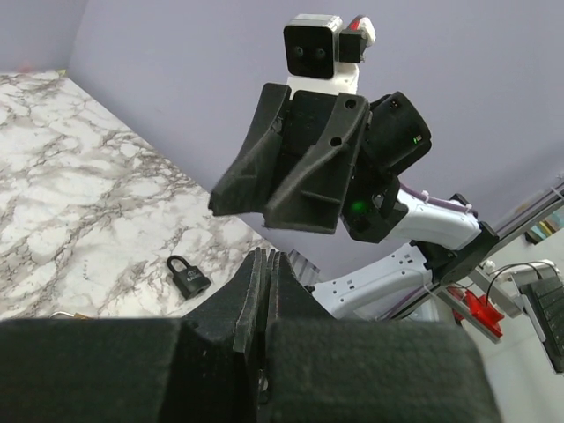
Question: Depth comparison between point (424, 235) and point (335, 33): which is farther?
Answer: point (424, 235)

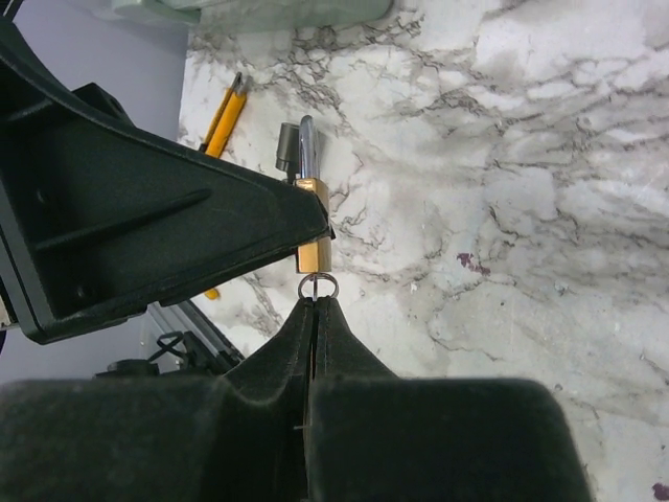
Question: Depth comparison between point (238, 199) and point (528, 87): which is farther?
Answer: point (528, 87)

